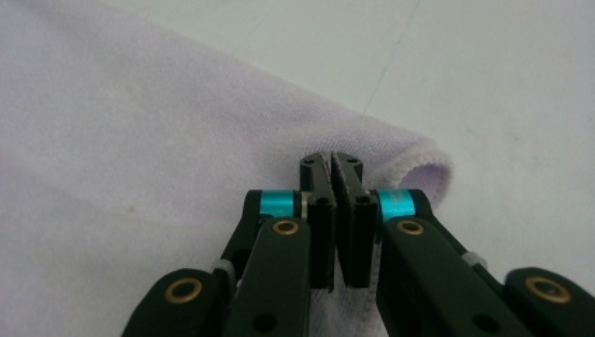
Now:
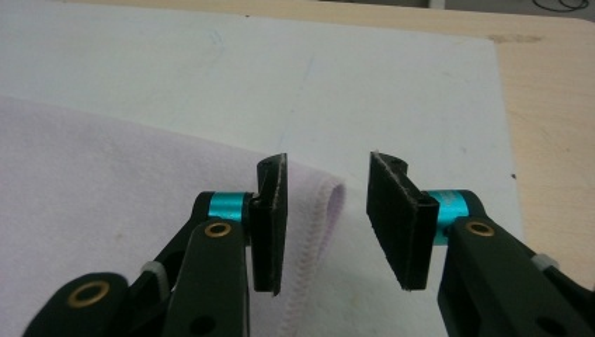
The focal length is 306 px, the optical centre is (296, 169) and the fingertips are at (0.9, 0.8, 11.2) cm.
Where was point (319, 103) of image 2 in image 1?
[433, 38]
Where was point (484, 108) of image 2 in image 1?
out of view
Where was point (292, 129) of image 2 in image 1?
[397, 64]
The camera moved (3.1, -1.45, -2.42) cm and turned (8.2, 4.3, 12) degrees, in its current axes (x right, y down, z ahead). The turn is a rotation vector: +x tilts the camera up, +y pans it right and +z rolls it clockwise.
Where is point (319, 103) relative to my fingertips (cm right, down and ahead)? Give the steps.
Match in image 1: (433, 38)
Lens distortion: small
Without the rotation = (433, 38) rotated by (-8.2, -4.3, -12) degrees = (377, 69)
Parallax in x = 377 − 319 = 58 px
Pixels from centre = 377 − 296 = 81 px
Depth = (focal length × move right − pixels from centre × move ahead) / parallax = (306 × 3.1 − 81 × (-2.42)) / 58 = (948.6 − (-196.02)) / 58 = 1144.62 / 58 = 19.7 cm
Right of the camera = (x − centre x) × depth / focal length = (319 − 296) × 19.7 / 306 = 1.5 cm
Down from the camera = (y − centre y) × depth / focal length = (103 − 169) × 19.7 / 306 = -4.2 cm
From the fingertips = (right, down, depth) − fingertips = (1.5, -4.2, 19.7) − (0.9, 0.8, 11.2) = (0.6, -5.0, 8.5) cm
Between the fingers? no
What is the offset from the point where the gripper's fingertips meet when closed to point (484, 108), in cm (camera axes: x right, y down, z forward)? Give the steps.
Match in image 1: out of view, so can't triangulate
Depth by eye ≈ 18.3 cm
Right of the camera ≈ 11.4 cm
Down from the camera ≈ -3.7 cm
From the fingertips = (right, down, depth) − fingertips = (11.4, -3.7, 18.3) − (0.9, 0.8, 11.2) = (10.5, -4.5, 7.1) cm
Between the fingers? no
